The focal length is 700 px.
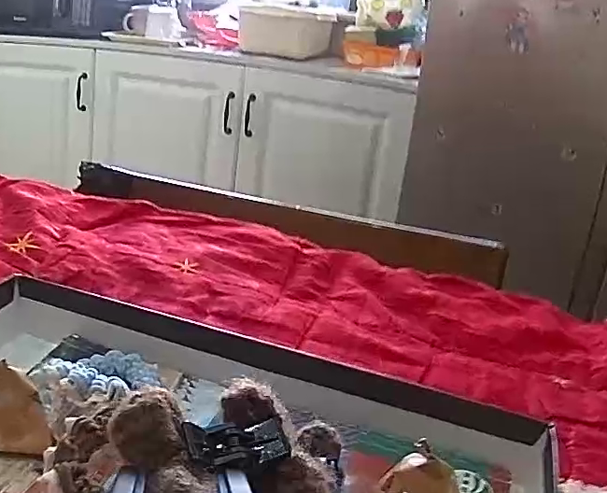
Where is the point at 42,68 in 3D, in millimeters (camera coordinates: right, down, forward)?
(-756, -545, 1923)

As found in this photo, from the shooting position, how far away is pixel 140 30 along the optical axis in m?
1.939

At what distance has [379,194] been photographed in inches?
70.19

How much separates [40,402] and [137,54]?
1.688 metres

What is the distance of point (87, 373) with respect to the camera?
1.041ft

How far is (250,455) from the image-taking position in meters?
0.147

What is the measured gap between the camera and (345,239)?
2.314 feet

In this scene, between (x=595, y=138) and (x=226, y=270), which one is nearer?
(x=226, y=270)

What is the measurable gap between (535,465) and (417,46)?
5.264 ft

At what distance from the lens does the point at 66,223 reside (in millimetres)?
582

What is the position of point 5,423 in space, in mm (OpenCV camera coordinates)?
(-136, 81, 291)

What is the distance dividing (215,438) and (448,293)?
1.389 ft

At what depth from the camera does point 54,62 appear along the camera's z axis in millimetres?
1909

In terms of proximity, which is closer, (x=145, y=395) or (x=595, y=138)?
(x=145, y=395)

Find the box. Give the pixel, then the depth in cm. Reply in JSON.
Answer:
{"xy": [313, 380], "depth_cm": 36.4}

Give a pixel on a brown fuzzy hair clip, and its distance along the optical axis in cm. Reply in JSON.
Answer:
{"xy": [164, 474], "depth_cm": 13.7}

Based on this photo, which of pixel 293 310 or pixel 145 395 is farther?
pixel 293 310

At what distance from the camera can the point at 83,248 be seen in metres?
0.523

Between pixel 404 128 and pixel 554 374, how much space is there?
131.7 centimetres
